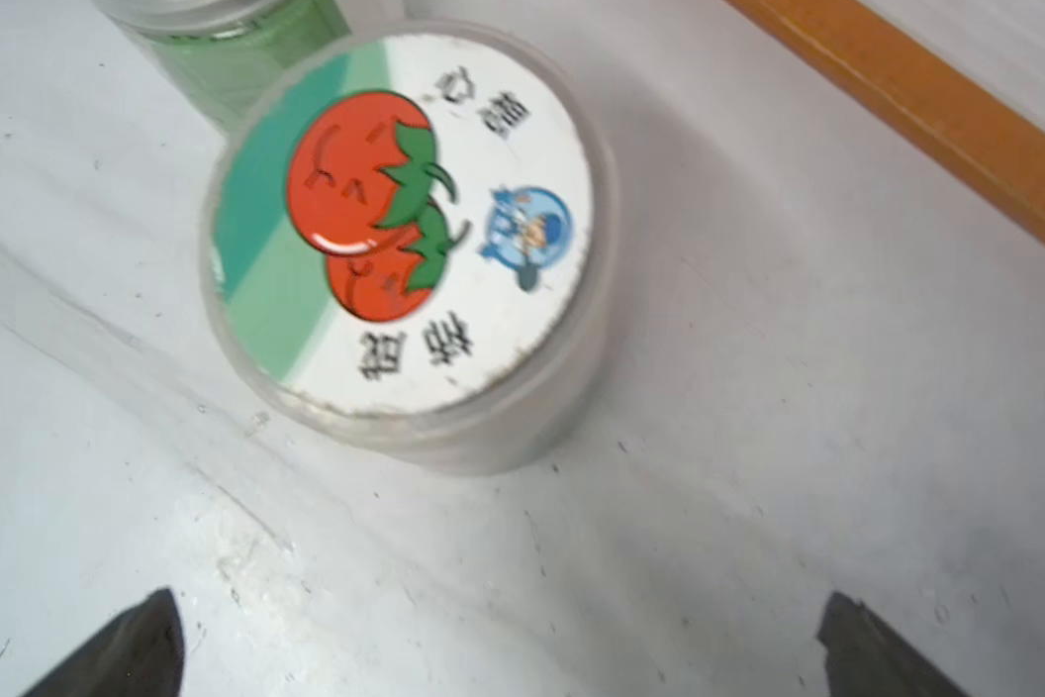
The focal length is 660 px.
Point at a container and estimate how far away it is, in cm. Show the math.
Pixel: (414, 221)
Edge pixels: (363, 446), (468, 26)
Size in pixels = √((468 − 363)² + (446 − 26)²) = 433 px
Real size ≈ 8.0 cm
Distance from the camera = focal length × real size ÷ size in pixels = 660 × 8.0 ÷ 433 = 12.2 cm
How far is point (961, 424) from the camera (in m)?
0.178
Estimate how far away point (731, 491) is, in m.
0.181
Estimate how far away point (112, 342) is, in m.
0.222
